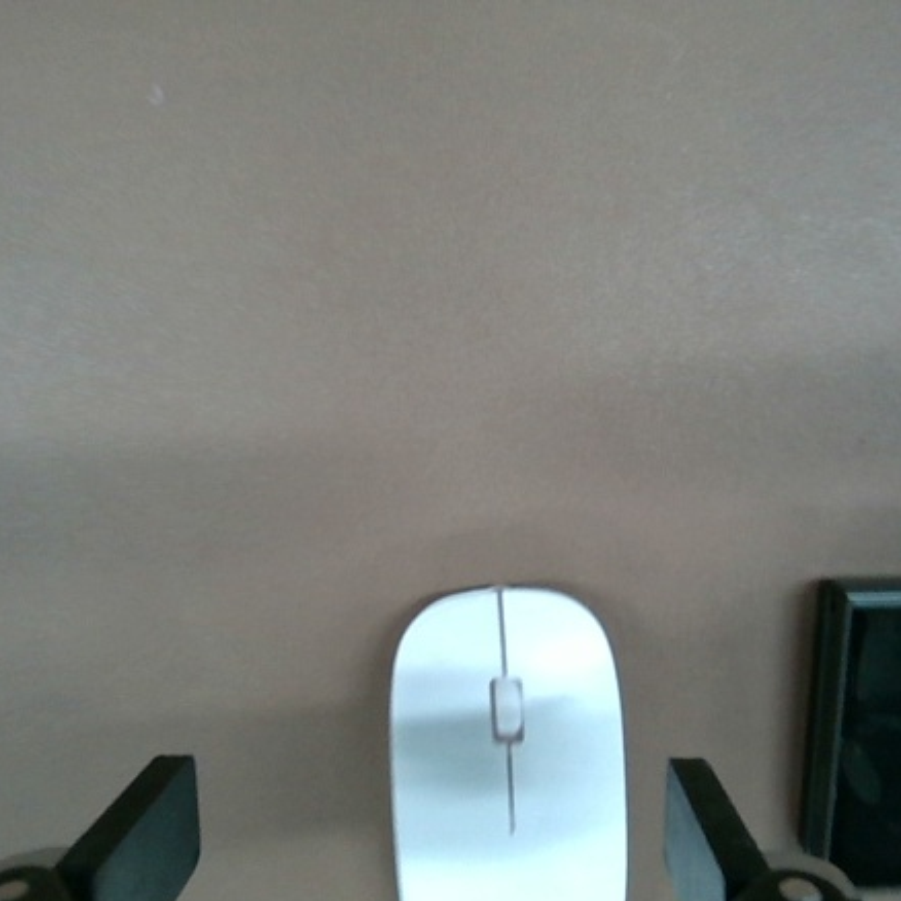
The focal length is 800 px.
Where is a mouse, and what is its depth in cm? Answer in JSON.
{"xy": [505, 698], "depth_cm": 18.6}
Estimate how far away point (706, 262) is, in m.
0.193
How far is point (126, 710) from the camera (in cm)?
20.5
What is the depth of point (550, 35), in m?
0.184
